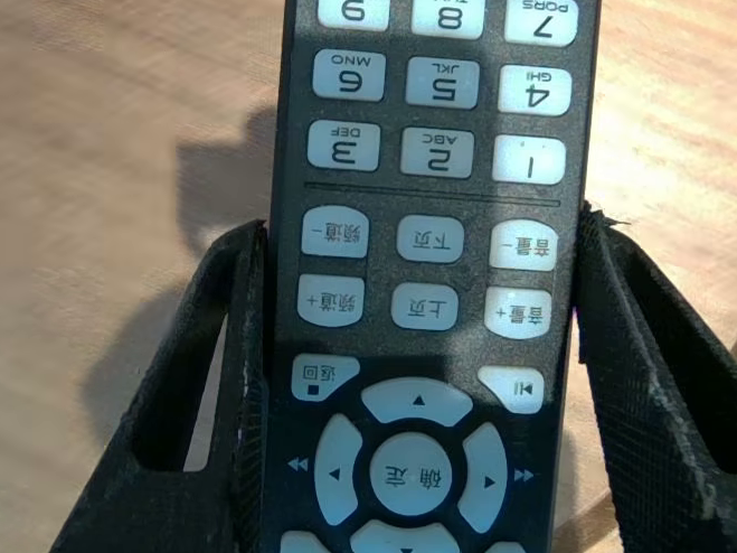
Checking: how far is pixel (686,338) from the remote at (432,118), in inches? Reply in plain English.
The 3D distance between pixel (686,338) and the remote at (432,118) comes to 1.6 in.

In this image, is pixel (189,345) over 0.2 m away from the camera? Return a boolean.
False

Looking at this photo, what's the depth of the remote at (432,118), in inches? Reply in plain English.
The camera is separated from the remote at (432,118) by 3.7 in.

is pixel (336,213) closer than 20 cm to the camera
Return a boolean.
True

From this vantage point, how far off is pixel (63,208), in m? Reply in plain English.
The z-distance from the camera to pixel (63,208) is 0.228 m.

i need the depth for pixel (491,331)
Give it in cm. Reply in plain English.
Pixel (491,331) has a depth from the camera of 9.9 cm.

